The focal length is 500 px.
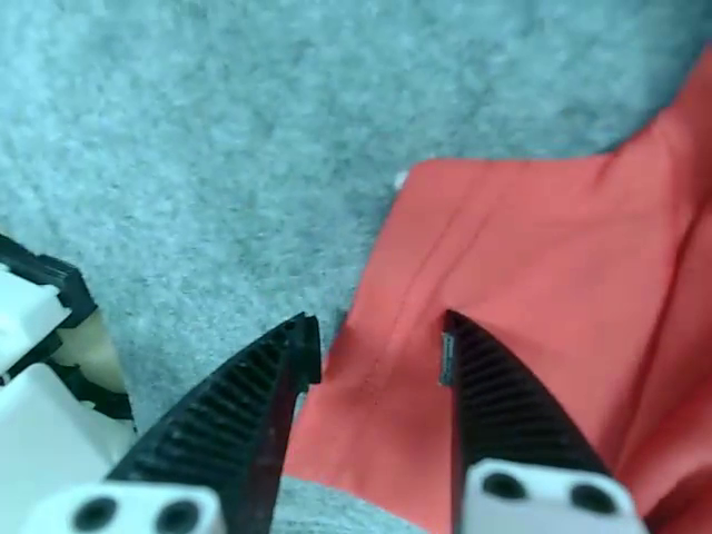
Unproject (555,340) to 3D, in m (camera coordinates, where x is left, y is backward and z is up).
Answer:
(-0.044, -0.108, -0.017)

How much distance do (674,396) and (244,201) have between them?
0.10 m

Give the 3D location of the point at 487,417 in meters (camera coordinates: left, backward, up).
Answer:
(-0.024, -0.087, -0.027)

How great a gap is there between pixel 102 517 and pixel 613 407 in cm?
10.0

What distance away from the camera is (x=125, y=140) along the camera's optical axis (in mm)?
115

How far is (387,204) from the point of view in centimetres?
10.8

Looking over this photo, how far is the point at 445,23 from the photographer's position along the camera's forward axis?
8.7 cm

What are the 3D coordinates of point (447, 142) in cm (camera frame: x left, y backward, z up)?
(-1.9, -9.8, 2.3)

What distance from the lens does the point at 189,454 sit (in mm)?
85

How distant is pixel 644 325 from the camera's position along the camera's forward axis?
10.2 cm

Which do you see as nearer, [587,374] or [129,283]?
[587,374]

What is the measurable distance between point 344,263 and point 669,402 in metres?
0.07

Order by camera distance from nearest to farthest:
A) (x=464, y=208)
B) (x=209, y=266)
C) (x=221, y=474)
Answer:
(x=221, y=474) < (x=464, y=208) < (x=209, y=266)

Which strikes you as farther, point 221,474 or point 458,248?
point 458,248

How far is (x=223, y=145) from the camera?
0.11 metres

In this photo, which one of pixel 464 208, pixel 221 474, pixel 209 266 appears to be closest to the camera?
pixel 221 474

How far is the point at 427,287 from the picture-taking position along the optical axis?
113 millimetres

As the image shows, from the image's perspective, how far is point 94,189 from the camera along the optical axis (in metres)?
0.12

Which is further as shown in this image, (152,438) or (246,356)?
(246,356)

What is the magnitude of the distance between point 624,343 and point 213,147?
0.10 meters

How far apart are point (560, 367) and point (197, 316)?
9.2 cm

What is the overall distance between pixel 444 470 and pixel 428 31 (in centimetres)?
11.0

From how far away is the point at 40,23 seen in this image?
105mm
